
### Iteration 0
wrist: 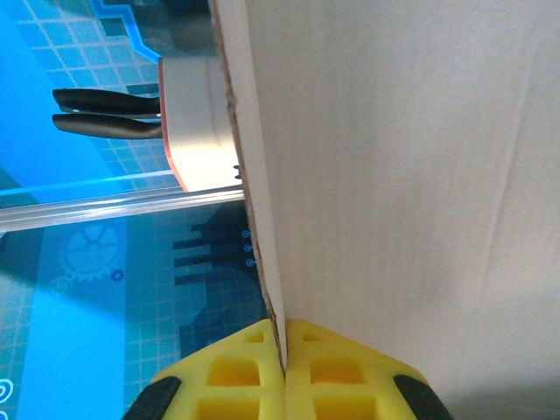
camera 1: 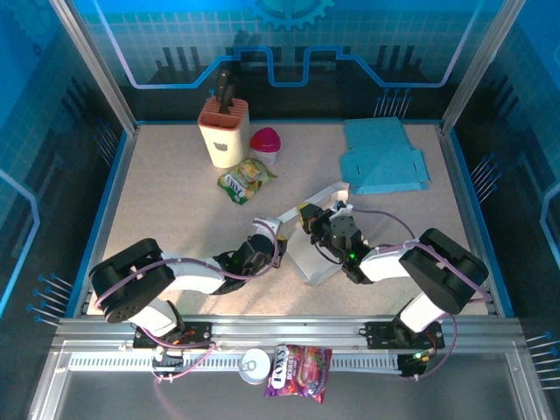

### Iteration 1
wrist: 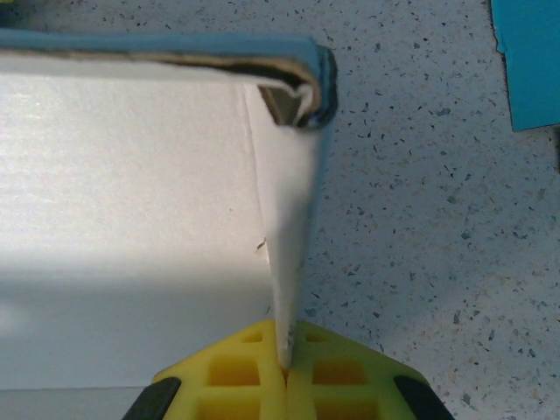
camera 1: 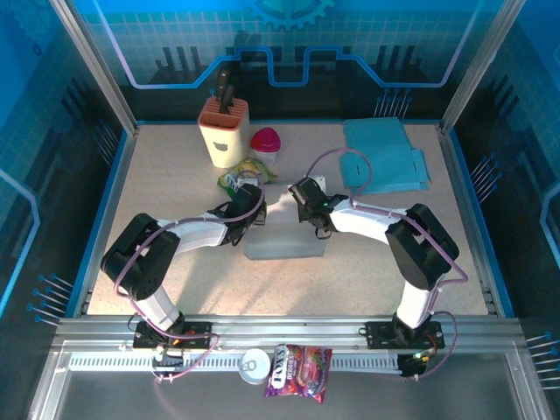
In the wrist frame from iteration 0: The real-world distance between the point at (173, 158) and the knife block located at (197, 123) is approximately 4.4 centimetres.
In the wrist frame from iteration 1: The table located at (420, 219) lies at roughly 15.4 centimetres from the camera.
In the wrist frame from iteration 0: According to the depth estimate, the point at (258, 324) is 8.7 centimetres from the camera.
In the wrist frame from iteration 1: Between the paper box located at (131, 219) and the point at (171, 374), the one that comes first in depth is the point at (171, 374).
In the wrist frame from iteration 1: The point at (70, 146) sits 13.4 centimetres from the camera.
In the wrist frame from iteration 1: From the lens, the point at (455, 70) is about 17.2 centimetres away.
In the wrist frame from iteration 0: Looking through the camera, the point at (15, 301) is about 71.9 centimetres away.
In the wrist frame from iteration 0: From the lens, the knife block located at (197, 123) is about 34.7 centimetres away.
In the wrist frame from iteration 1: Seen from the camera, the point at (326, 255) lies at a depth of 14.9 centimetres.
